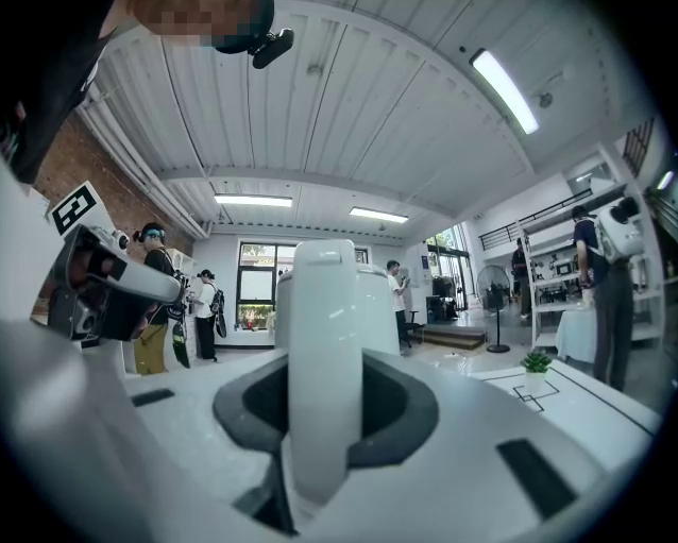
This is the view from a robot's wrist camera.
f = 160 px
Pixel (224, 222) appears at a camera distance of 3.20 meters.
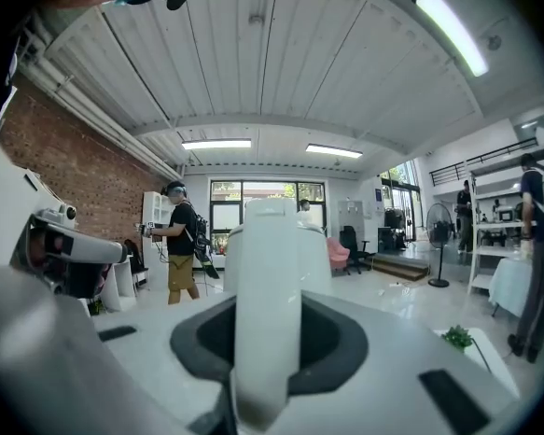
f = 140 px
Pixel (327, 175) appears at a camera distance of 3.99 meters.
